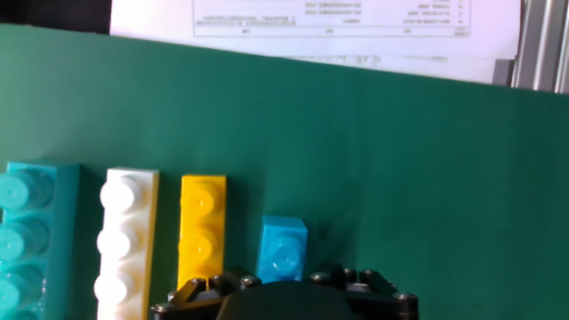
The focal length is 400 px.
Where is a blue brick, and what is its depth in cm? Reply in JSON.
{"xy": [281, 258], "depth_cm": 26.8}
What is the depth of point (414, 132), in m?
0.33
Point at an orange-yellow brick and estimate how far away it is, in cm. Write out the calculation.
Pixel: (202, 200)
Opposite edges: (180, 231), (224, 233)
Apparent size = sqrt((224 - 180)**2 + (233 - 231)**2) = 44 px
Physical size ~ 3.1 cm
Distance from the camera = focal length * physical size / apparent size = 400 * 3.1 / 44 = 28.2 cm
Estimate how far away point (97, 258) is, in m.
0.31
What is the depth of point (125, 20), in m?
0.30
